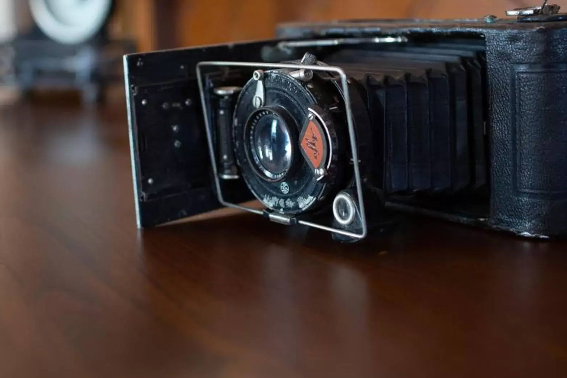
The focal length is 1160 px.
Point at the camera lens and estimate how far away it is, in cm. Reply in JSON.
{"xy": [270, 144], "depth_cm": 40.8}
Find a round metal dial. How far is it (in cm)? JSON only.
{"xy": [289, 141], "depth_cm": 39.5}
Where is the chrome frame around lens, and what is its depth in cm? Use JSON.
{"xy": [350, 141], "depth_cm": 38.2}
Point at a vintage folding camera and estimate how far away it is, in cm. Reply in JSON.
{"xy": [379, 127], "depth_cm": 39.9}
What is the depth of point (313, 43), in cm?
45.4
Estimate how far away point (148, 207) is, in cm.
42.2
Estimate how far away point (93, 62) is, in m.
0.881
